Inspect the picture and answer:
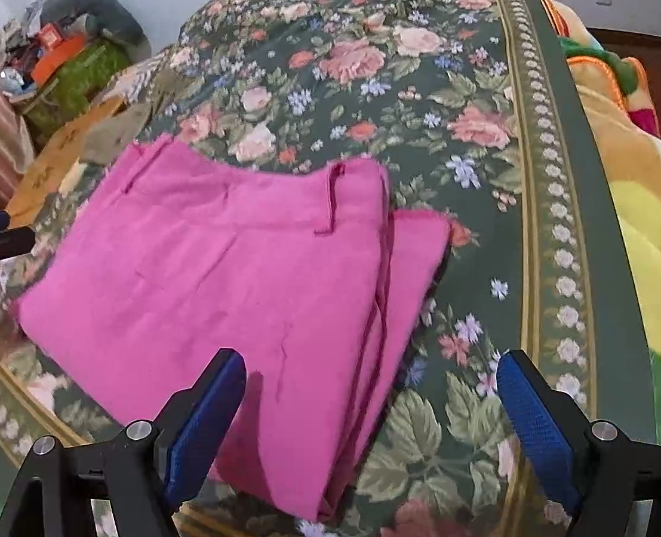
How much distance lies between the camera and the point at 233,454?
116 millimetres

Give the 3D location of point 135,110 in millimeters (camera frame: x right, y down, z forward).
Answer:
(-376, -292, 583)

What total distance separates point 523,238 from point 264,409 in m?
0.158

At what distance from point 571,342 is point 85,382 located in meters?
0.234

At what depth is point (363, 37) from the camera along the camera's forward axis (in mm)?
331

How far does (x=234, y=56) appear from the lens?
0.385 meters

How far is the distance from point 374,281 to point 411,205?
0.075 metres

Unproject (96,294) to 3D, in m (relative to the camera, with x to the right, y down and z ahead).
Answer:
(-0.131, 0.015, 0.176)

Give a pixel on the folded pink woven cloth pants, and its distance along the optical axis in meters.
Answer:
[237,283], 0.166 meters

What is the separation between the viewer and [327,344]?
0.134 meters

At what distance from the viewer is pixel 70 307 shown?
0.569 feet

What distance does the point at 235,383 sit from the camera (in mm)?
110

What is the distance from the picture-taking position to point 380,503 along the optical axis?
10.9 cm

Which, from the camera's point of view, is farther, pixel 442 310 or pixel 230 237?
pixel 230 237

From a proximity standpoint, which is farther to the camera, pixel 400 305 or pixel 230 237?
pixel 230 237

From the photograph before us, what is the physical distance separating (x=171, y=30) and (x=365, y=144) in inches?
67.73

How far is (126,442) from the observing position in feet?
0.227

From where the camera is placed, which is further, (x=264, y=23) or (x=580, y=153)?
(x=264, y=23)
